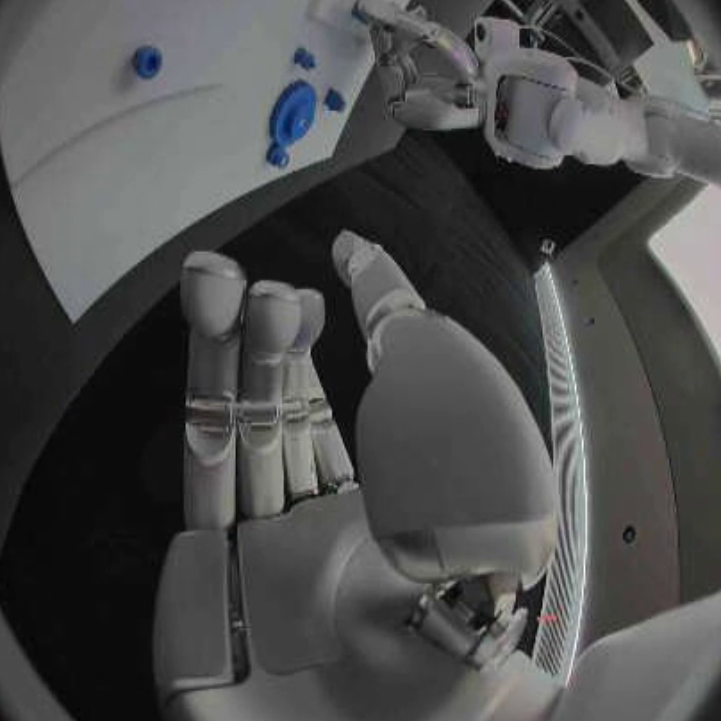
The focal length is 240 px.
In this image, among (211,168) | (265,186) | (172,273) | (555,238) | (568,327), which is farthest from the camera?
(555,238)

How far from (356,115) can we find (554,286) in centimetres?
265.0

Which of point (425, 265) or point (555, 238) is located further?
point (555, 238)

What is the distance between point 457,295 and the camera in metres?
1.21

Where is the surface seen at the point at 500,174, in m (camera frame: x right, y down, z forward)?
(1.527, -1.603, 2.014)

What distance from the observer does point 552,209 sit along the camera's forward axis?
1.93 meters

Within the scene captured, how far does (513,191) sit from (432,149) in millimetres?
977

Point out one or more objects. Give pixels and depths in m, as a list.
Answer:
- blue disc [291,109]: 0.172 m

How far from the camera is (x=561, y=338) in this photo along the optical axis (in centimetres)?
158.5

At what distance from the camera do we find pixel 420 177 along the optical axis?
1544 millimetres

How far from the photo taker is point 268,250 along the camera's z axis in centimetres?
73.1

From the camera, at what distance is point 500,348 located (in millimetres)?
1247

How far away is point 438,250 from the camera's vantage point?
127.3 centimetres

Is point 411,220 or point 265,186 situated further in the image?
point 411,220

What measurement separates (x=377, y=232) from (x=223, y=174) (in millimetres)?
964

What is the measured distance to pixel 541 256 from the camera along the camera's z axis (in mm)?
2262

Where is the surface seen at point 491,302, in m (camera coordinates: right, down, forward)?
(0.845, -0.294, 1.384)

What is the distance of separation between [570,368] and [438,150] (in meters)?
2.10
